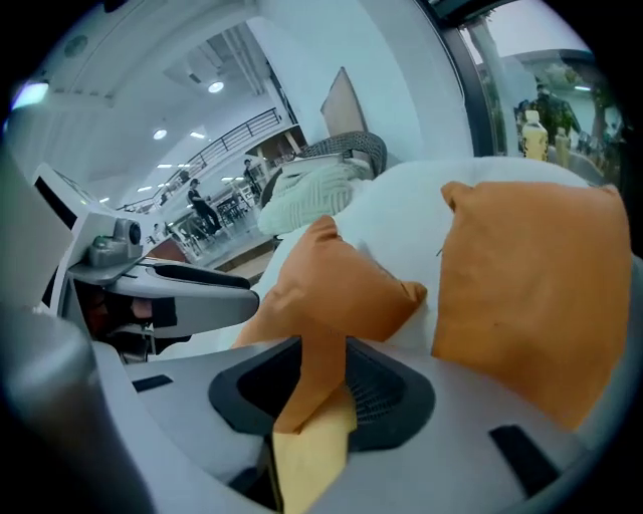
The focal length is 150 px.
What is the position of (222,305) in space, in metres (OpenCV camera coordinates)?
(-0.067, 0.030, 0.090)

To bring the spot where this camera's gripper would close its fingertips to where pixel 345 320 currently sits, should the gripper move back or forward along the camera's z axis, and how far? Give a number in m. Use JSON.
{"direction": "forward", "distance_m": 0.033}

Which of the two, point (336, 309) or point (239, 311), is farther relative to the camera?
point (336, 309)

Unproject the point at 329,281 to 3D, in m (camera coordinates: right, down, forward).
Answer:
(0.008, 0.020, 0.149)

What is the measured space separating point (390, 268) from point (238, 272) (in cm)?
136.2

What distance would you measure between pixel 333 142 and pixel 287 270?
71.2cm

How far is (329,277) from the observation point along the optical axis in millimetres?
150

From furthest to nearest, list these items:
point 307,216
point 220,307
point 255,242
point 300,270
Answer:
1. point 255,242
2. point 307,216
3. point 300,270
4. point 220,307

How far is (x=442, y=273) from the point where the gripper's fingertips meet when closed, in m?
0.121

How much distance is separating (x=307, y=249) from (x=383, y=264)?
0.371 ft

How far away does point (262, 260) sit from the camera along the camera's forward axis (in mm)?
1260

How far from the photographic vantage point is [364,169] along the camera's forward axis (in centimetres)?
52.2

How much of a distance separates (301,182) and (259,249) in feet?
3.458

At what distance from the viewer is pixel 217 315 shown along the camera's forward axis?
8.7 cm

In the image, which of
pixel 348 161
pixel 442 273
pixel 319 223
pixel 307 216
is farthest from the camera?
pixel 348 161

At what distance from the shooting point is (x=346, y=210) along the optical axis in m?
0.294

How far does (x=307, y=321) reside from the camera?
0.142 m

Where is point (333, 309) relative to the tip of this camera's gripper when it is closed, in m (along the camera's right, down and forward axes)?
(0.018, -0.007, 0.035)

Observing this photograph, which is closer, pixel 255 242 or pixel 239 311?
pixel 239 311

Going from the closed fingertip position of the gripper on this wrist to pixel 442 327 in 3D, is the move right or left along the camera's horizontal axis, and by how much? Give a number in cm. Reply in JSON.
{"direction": "right", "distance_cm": 10.5}

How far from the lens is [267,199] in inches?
25.28

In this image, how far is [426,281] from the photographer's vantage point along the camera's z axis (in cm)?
17.2

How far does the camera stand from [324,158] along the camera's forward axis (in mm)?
457

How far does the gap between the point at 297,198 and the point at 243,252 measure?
1178 millimetres

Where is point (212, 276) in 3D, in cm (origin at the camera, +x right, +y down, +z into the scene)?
(-10.9, 1.5, 13.2)

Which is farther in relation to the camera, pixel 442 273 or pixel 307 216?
pixel 307 216

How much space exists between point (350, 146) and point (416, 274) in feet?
2.078
